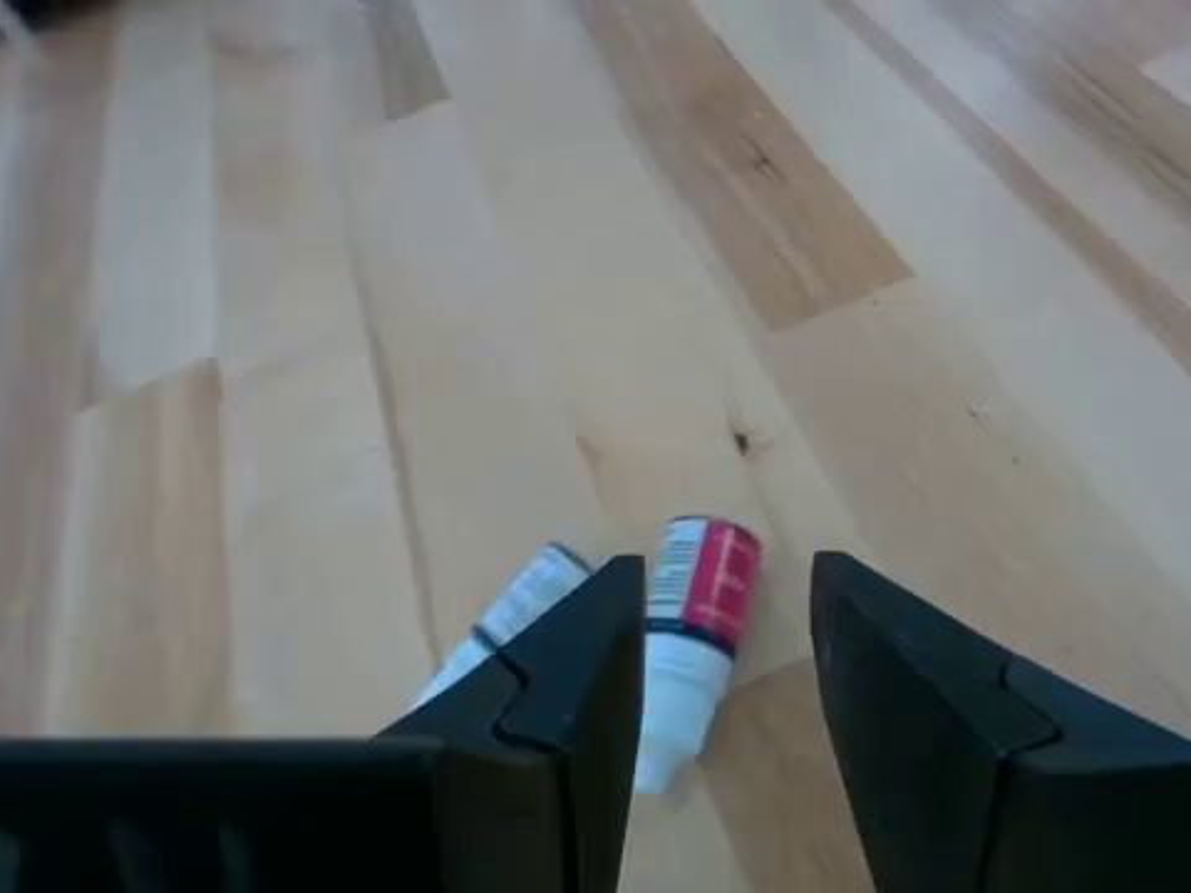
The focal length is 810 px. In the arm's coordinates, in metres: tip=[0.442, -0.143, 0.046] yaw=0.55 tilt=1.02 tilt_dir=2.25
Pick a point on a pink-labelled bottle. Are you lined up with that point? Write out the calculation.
Pink-labelled bottle: pixel (708, 569)
Where the gripper would land if it went straight down: (767, 711)
Error right in the image ≈ -0.007 m
Error up in the image ≈ 0.019 m
Image right, in the arm's axes = (cos(yaw), sin(yaw)) = (cos(0.55), sin(0.55)) = (0.853, 0.523)
Image up, in the arm's axes = (-sin(yaw), cos(yaw)) = (-0.523, 0.853)
Move = error right × image right + error up × image up = -0.007 × (0.853, 0.523) + 0.019 × (-0.523, 0.853) = (-0.016, 0.013) m
New position = tip + move = (0.442, -0.143) + (-0.016, 0.013) = (0.426, -0.130) m
Distance to move = √((-0.016)² + 0.013²) = 0.021 m
Lined up (within 0.02 m)? 0.021 ≥ 0.02, so no
